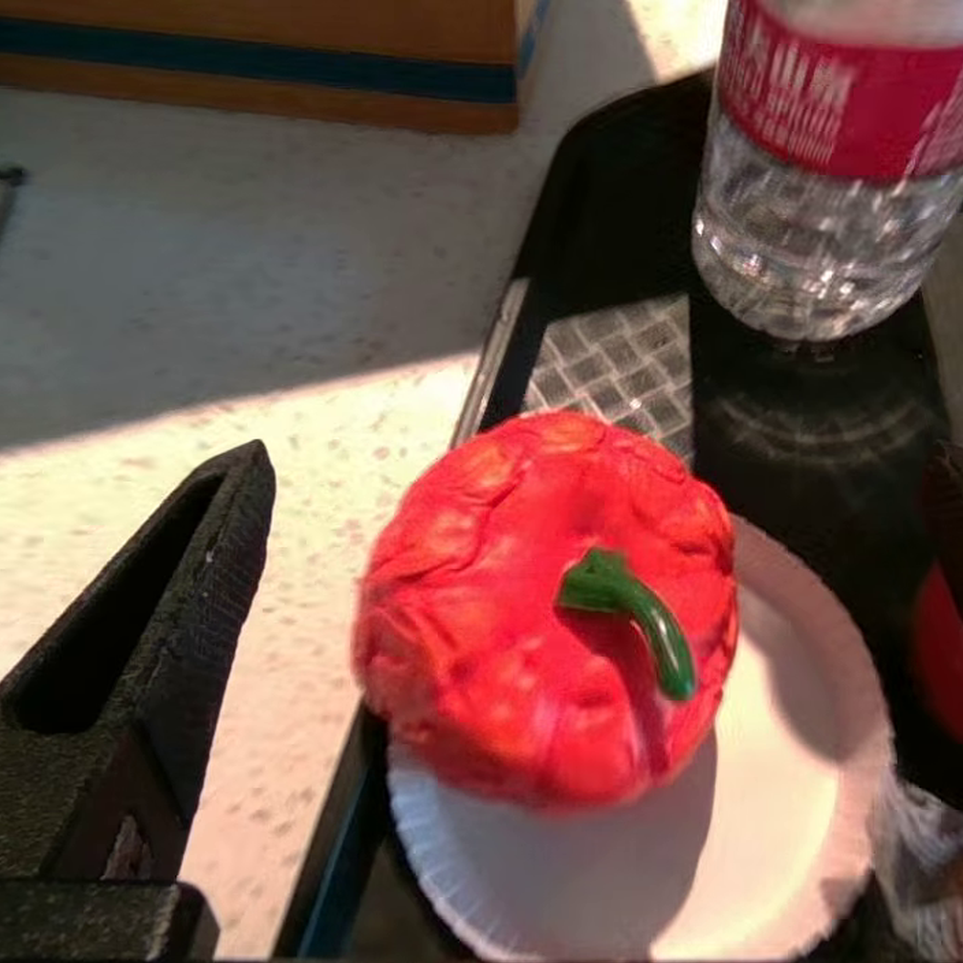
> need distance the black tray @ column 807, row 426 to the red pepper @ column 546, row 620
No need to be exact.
about 12 cm
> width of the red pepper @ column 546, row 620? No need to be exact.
about 7 cm
